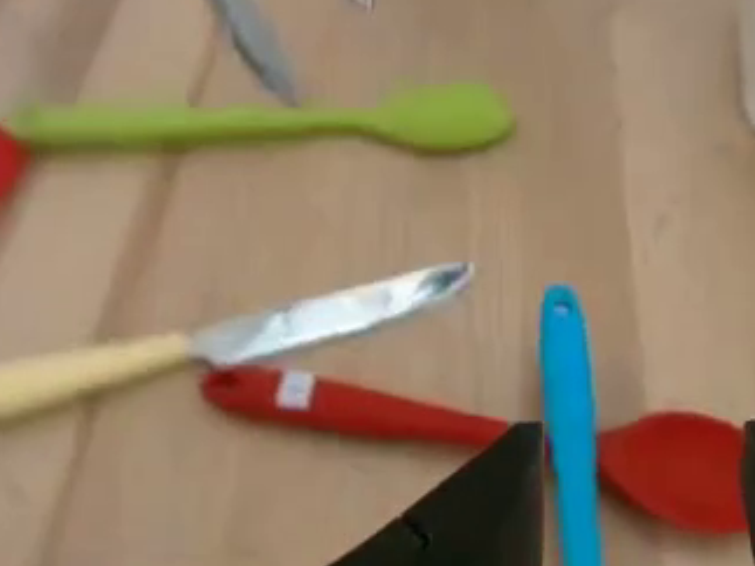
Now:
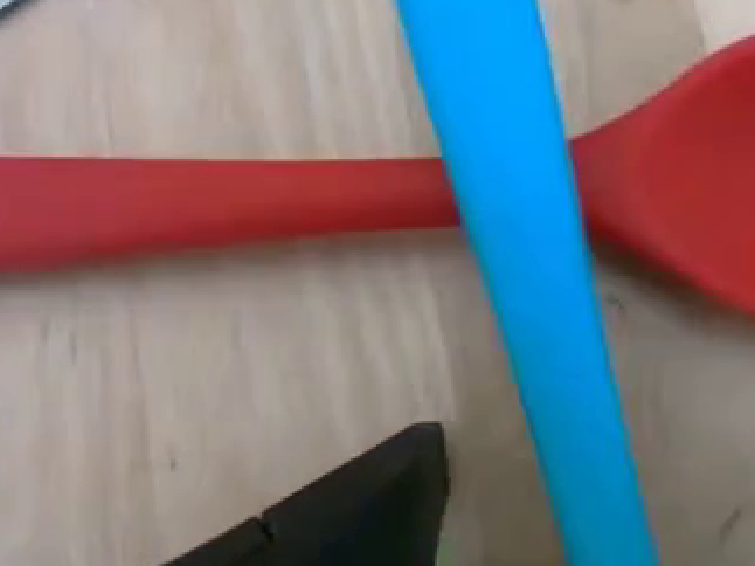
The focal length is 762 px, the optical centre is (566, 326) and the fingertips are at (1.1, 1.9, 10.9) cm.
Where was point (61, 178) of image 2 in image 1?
[391, 400]
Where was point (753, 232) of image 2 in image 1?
[659, 484]
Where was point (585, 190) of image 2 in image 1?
[597, 453]
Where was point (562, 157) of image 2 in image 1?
[593, 439]
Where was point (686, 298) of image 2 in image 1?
[627, 511]
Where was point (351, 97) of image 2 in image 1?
[498, 391]
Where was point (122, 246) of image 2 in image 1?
[405, 433]
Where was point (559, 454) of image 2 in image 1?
[579, 550]
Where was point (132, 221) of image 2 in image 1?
[414, 423]
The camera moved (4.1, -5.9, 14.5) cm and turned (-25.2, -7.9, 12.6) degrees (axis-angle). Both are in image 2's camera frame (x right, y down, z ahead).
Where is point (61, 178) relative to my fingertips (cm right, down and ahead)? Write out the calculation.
In image 1: (391, 400)
Lens distortion: small
With the camera's turn undone = (391, 400) rotated by (25.2, 7.9, -12.6) degrees = (477, 85)
Shift in x = 477 − 61 = 416 px
Pixels from centre = 477 − 566 = -89 px
Depth = (focal length × move right − pixels from centre × move ahead) ÷ shift = (762 × 4.1 − (-89) × 14.5) ÷ 416 = (3124.2 − (-1290.5)) ÷ 416 = 4414.7 ÷ 416 = 10.6 cm
Right of the camera = (x − centre x) × depth ÷ focal length = (61 − 566) × 10.6 ÷ 762 = -7.0 cm
Down from the camera = (y − centre y) × depth ÷ focal length = (178 − 326) × 10.6 ÷ 762 = -2.1 cm
From the fingertips = (right, down, depth) − fingertips = (-7.0, -2.1, 10.6) − (1.1, 1.9, 10.9) = (-8.1, -4.0, -0.3) cm
Would closing now pinch that exact spot? no
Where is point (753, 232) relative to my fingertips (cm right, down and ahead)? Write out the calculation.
In image 1: (659, 484)
Lens distortion: small
With the camera's turn undone = (659, 484) rotated by (25.2, 7.9, -12.6) degrees = (767, 107)
Shift in y = 107 − 232 = -125 px
Pixels from centre = 107 − 326 = -219 px
Depth = (focal length × move down − pixels from centre × move ahead) ÷ shift = (762 × (-5.9) − (-219) × 14.5) ÷ (-125) = (-4495.8 − (-3175.5)) ÷ (-125) = -1320.3 ÷ (-125) = 10.6 cm
Right of the camera = (x − centre x) × depth ÷ focal length = (753 − 566) × 10.6 ÷ 762 = 2.6 cm
Down from the camera = (y − centre y) × depth ÷ focal length = (232 − 326) × 10.6 ÷ 762 = -1.3 cm
From the fingertips = (right, down, depth) − fingertips = (2.6, -1.3, 10.6) − (1.1, 1.9, 10.9) = (1.5, -3.2, -0.3) cm
Would closing now pinch that exact spot? no
